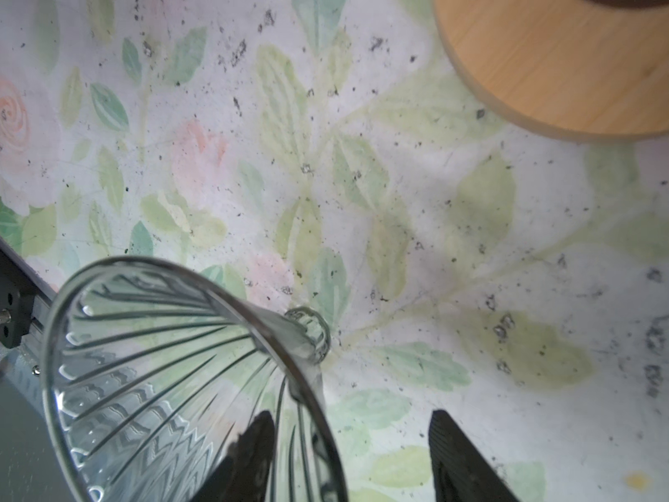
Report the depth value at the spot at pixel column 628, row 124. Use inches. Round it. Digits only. 3
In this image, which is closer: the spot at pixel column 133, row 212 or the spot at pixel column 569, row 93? spot at pixel column 569, row 93
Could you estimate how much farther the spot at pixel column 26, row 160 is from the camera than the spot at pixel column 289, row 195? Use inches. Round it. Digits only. 3
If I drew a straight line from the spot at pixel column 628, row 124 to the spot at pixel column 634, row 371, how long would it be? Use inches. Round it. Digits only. 4
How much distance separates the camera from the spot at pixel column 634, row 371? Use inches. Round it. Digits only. 4
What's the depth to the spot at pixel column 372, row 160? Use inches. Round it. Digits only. 5
